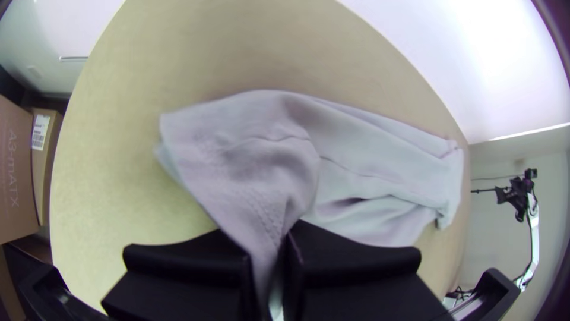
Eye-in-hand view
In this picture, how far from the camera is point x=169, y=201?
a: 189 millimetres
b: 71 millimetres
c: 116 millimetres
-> c
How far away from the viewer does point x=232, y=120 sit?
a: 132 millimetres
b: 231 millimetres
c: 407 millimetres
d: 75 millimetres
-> a
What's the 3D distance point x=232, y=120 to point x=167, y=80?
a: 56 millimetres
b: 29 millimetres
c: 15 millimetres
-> a
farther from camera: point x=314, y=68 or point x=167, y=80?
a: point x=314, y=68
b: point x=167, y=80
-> a
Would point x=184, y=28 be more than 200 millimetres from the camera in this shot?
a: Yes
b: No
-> b
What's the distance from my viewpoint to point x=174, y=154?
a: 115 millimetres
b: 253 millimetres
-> a
